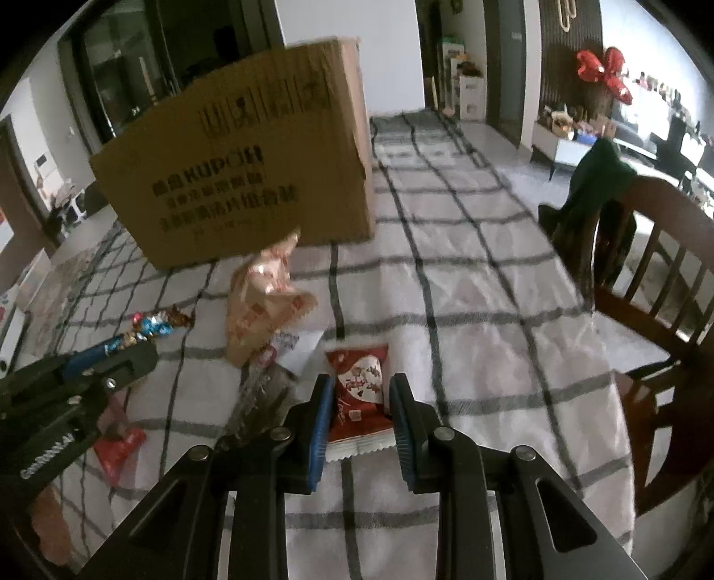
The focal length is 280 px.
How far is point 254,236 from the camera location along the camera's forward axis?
203 millimetres

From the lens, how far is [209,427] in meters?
0.134

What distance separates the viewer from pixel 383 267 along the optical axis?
191 mm

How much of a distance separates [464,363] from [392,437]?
5.8cm

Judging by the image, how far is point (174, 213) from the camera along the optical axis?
0.177 meters

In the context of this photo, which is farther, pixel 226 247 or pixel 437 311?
pixel 226 247

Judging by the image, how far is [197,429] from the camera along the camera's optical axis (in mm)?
133

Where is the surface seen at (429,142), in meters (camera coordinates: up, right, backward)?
(0.235, 0.096, -0.335)

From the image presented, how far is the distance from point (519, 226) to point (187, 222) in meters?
0.278

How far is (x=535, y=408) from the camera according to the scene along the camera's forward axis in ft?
0.379

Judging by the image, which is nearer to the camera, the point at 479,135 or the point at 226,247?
the point at 226,247

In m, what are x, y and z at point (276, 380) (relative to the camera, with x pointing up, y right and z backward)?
(-0.038, -0.044, -0.134)

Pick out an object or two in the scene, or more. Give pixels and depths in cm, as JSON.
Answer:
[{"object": "red packet", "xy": [359, 387], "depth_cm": 11.2}]

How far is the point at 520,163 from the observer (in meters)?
1.791

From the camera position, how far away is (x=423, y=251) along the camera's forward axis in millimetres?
196

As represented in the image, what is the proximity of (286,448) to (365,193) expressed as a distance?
15.8 centimetres

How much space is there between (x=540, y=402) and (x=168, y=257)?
0.317m

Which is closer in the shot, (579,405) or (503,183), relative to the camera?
(579,405)
